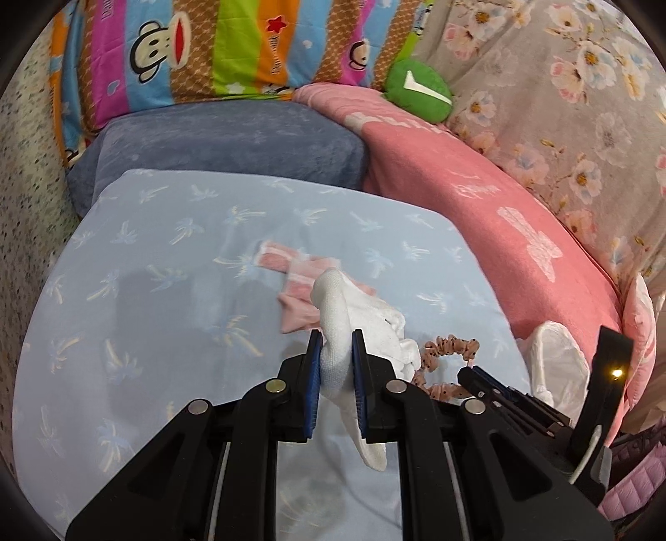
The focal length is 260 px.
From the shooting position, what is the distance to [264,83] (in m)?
0.676

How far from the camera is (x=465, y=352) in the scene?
0.704 feet

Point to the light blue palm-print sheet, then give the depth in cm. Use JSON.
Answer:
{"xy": [167, 266], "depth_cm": 23.5}

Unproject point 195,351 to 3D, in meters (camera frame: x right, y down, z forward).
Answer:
(-0.126, 0.070, 0.193)

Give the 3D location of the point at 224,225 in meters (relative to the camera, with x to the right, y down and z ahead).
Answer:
(-0.144, -0.059, 0.298)

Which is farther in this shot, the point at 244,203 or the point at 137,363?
the point at 244,203

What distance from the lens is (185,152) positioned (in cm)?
39.1

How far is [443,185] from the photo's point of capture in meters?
0.525

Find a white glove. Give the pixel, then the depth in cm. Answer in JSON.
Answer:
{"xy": [358, 321], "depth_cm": 14.0}

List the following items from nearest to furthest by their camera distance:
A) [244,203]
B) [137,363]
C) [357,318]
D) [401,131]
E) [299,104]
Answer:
[357,318] < [137,363] < [244,203] < [401,131] < [299,104]

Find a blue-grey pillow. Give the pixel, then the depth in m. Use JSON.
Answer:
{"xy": [233, 142], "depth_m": 0.464}

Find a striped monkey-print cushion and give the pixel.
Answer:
(200,50)

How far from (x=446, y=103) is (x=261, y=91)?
0.845m

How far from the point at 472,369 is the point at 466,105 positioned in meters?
1.213

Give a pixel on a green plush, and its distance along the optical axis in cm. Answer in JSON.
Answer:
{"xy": [416, 90], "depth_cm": 91.0}

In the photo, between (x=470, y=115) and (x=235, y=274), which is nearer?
(x=235, y=274)

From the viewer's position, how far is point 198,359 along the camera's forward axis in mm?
189

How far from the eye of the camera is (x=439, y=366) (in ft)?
0.847

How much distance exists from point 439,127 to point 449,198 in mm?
776

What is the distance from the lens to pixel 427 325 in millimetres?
290

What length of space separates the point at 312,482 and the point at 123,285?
0.264 metres

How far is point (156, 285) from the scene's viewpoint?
0.714ft
